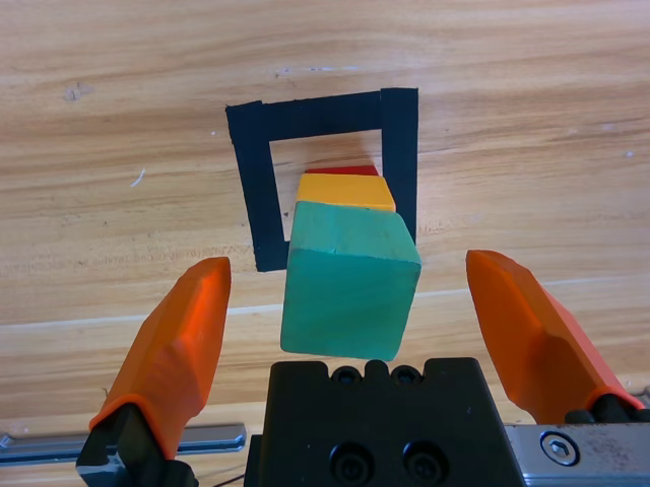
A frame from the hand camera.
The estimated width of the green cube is 3.8 cm.
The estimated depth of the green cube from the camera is 11.6 cm.
